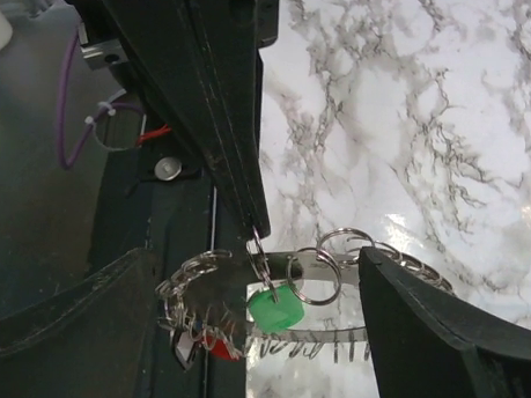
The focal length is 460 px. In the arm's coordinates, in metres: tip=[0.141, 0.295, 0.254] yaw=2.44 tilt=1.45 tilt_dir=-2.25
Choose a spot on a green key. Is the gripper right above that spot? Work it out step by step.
Green key: at (273, 316)
Spot straight below the gripper: (271, 297)
Offset right in the image ≈ -0.001 m
Offset up in the image ≈ -0.005 m
Image right, in the arm's axes = (cos(yaw), sin(yaw)) = (cos(2.44), sin(2.44)) = (-0.764, 0.645)
Image up, in the arm's axes = (-sin(yaw), cos(yaw)) = (-0.645, -0.764)
Move = offset right × image right + offset up × image up = -0.001 × (-0.764, 0.645) + (-0.005) × (-0.645, -0.764) = (0.004, 0.003) m
Target = tip + move = (0.141, 0.295) + (0.004, 0.003) = (0.145, 0.298) m
Distance to move = √(0.004² + 0.003²) = 0.005 m
Lined up (within 0.02 m)? 0.005 < 0.02, so yes
